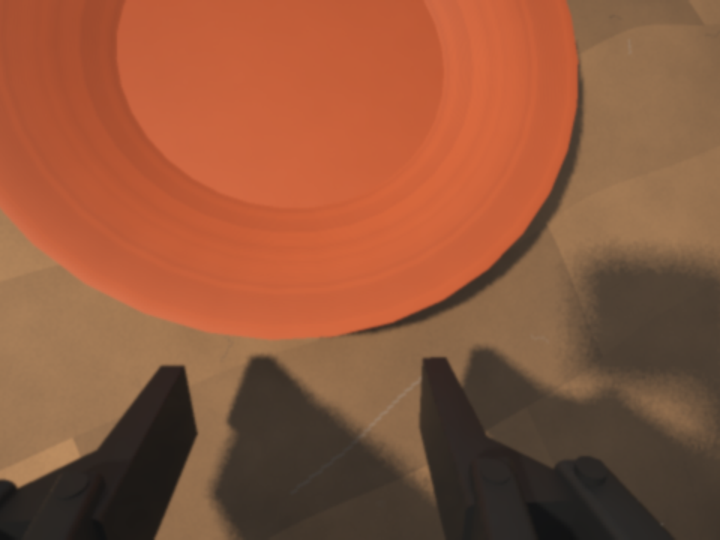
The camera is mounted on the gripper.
- In this picture, how far from the camera is the plate seen at 263,146 in centimeters? Just the number.
= 13.7
- Tell me how far into the scene the spot at 363,519 sits, measured from the camera. [centimeters] Just the number.
= 12.8
- How much distance separates the camera from the spot at 23,153 in centimeters? Just the number.
= 11.5
- From this vantage point, how far off is the spot at 255,303 in centimeters? Just the number.
= 11.7
- Could you estimate how far the spot at 33,272 is from the camera in centimeters? Just the number.
= 12.4
